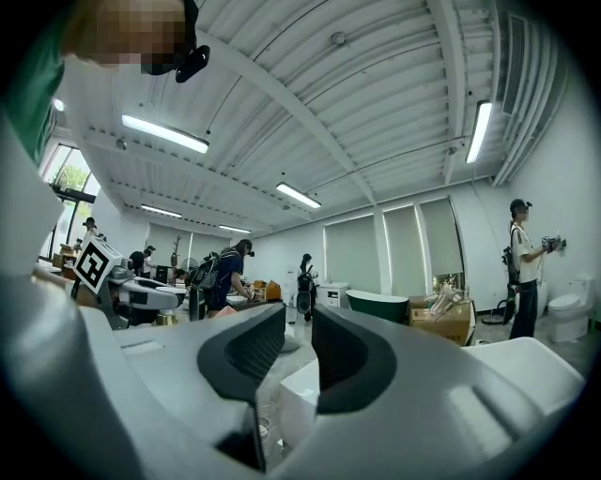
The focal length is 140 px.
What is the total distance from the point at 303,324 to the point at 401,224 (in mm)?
3205

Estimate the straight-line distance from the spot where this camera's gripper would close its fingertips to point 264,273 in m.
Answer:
5.56

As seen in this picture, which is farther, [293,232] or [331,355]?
[293,232]

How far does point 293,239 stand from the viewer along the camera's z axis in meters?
4.92

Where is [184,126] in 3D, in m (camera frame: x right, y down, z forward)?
(-1.775, -1.676, 1.521)

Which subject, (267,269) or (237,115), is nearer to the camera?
(237,115)

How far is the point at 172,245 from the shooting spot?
4.25 meters

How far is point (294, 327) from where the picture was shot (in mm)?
2384

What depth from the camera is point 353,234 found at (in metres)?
3.73

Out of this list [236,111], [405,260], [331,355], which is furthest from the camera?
[405,260]

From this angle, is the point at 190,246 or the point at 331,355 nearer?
the point at 331,355

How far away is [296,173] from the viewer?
2.84 metres

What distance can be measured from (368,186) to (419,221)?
149.5 centimetres

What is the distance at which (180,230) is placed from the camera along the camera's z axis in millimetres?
4549

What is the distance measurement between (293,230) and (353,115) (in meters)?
3.88

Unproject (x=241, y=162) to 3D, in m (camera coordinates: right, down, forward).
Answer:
(-1.093, -1.366, 2.459)

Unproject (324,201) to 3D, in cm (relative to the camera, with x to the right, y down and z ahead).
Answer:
(71.1, -90.7, 385.6)

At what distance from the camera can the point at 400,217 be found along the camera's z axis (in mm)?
3099

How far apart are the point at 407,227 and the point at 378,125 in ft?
7.96

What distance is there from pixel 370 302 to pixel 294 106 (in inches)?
130.30

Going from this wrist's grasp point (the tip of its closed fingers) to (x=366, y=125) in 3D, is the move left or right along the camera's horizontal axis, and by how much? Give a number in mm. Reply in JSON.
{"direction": "right", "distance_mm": 1021}

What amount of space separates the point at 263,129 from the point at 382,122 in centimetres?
179.5

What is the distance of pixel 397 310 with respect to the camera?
82.02 inches

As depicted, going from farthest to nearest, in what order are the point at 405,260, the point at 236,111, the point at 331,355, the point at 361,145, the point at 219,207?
1. the point at 219,207
2. the point at 405,260
3. the point at 361,145
4. the point at 236,111
5. the point at 331,355

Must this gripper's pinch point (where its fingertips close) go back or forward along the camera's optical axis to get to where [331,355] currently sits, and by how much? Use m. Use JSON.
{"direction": "back", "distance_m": 0.036}

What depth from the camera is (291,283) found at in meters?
4.06

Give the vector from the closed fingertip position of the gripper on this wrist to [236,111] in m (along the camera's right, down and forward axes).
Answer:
(-0.844, -1.724, 1.374)
